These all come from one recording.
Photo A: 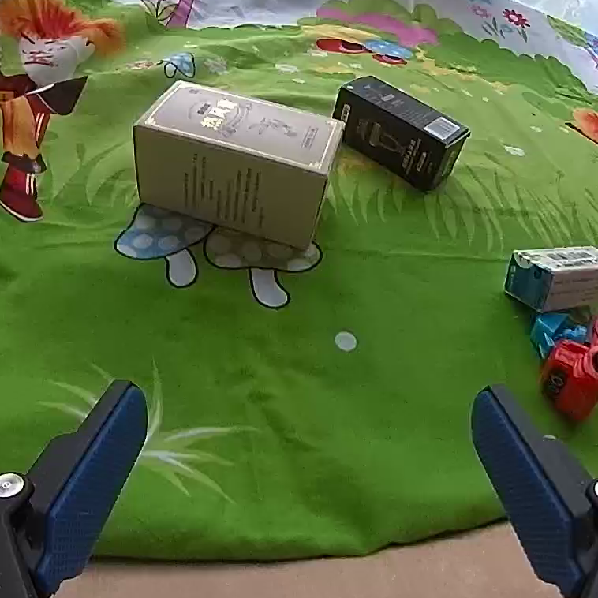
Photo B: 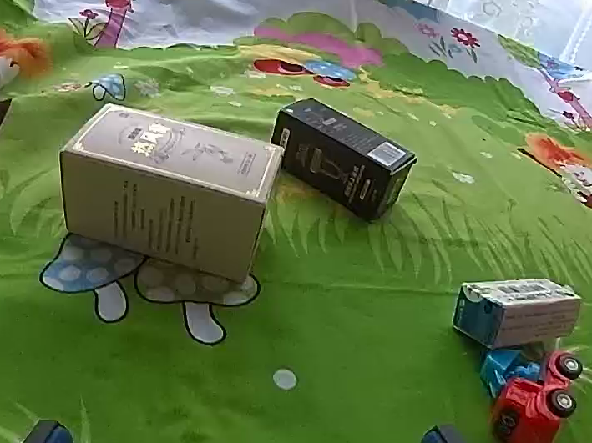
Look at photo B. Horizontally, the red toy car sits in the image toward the right.
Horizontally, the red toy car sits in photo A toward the right.
